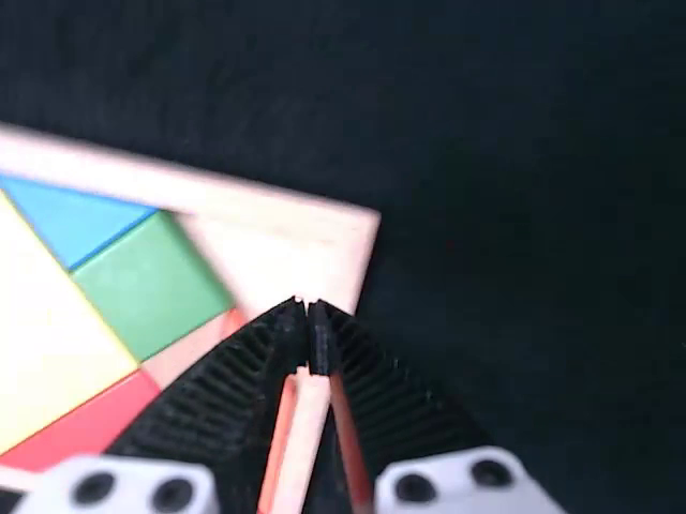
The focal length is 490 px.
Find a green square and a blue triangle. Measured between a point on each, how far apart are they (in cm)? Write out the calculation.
Green square: at (150, 283), depth ≈ 15.3 cm
Blue triangle: at (80, 218), depth ≈ 14.9 cm
Gap in the image plane ≈ 2.8 cm
Depth gap = 15.3 - 14.9 = 0.4 cm
Straight-line distance = √(gap in the image plane² + depth gap²) = √(2.8² + 0.4²) = 2.8 cm
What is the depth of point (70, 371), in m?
0.160
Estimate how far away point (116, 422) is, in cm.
16.4
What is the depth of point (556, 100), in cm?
13.9
